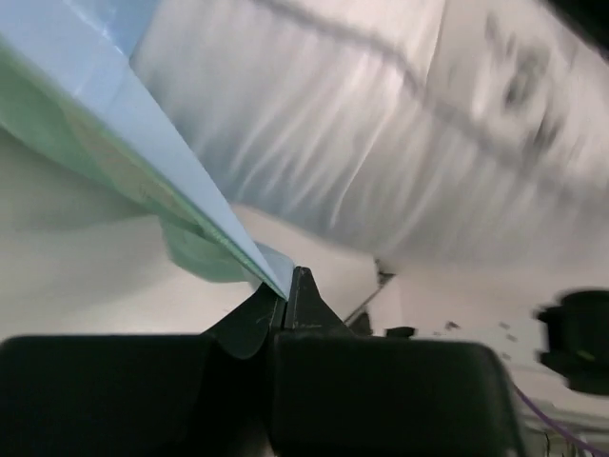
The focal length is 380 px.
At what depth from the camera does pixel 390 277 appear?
86.5 centimetres

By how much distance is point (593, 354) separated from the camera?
352mm

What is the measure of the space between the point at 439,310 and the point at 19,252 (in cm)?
79.4

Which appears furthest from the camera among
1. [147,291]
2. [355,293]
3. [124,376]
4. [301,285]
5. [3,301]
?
[355,293]

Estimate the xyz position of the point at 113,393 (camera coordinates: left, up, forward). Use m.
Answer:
(0.016, -0.014, 0.031)

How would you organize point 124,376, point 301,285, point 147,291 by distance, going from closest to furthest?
point 124,376 → point 301,285 → point 147,291

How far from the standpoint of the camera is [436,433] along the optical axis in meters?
0.029

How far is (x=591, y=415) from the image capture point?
749mm

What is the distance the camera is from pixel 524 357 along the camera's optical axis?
415 mm

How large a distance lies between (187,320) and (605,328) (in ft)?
1.339

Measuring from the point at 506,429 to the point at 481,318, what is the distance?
86.7cm

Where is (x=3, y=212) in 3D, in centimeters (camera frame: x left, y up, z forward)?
(20.4, 1.3, 25.0)

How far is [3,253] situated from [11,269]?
1.2 cm

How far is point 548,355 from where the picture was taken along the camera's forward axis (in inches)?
15.19

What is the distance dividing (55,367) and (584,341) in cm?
45.2

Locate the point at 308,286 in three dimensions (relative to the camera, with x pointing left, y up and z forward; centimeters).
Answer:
(-0.1, -1.7, 11.7)

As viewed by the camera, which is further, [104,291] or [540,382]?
[540,382]

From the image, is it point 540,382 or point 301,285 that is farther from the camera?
point 540,382

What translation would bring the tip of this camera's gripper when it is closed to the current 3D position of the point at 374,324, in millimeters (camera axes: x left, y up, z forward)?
(-147, -170, 607)

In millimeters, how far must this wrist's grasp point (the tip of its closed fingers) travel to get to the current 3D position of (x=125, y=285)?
228

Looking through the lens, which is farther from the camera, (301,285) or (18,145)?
(18,145)

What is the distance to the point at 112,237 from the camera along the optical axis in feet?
1.029

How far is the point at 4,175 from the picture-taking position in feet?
0.828

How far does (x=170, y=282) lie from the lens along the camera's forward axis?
359 millimetres

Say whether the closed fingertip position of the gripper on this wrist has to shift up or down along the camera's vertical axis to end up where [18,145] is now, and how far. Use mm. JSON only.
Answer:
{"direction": "up", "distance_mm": 78}

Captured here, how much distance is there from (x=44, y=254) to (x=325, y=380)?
0.304 meters

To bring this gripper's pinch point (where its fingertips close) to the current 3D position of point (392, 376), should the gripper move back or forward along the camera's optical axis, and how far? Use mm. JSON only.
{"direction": "back", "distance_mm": 117}
